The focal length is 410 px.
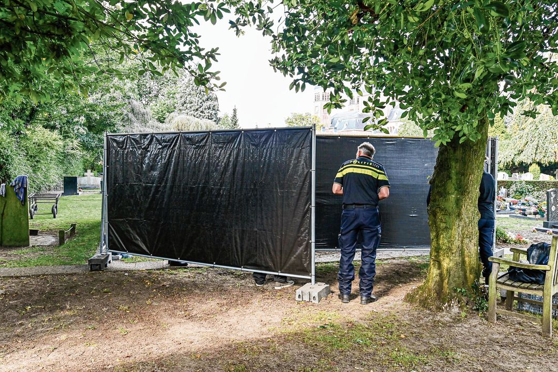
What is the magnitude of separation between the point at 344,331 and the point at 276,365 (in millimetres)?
1137

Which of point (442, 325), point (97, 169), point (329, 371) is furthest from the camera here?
point (97, 169)

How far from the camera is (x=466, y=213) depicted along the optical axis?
5.43m

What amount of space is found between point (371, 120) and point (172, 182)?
380 centimetres

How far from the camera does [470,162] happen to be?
210 inches

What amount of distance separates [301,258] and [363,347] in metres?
2.03

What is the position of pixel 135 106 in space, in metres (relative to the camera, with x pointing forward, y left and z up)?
(20.07, 7.12, 3.98)

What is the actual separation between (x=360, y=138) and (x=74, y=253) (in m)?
6.85

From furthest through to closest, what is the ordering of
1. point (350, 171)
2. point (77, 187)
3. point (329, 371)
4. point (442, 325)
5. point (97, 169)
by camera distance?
point (97, 169) > point (77, 187) > point (350, 171) > point (442, 325) > point (329, 371)

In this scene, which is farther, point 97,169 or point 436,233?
point 97,169

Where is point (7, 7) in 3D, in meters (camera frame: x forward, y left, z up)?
(3.40, 2.30, 1.51)

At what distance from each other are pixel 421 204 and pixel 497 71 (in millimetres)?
5614

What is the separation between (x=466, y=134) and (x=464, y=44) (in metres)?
0.97

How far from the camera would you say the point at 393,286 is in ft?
21.8

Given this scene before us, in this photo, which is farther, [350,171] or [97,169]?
[97,169]

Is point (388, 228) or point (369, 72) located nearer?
point (369, 72)

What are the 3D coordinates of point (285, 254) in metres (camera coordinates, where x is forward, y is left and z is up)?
(6.32, -0.09, -1.06)

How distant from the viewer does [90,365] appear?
389 centimetres

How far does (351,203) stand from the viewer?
574 cm

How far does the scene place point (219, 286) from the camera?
6.72 meters

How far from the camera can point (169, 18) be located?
4068 mm

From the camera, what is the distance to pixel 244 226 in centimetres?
663

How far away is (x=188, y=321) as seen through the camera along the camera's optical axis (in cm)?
515
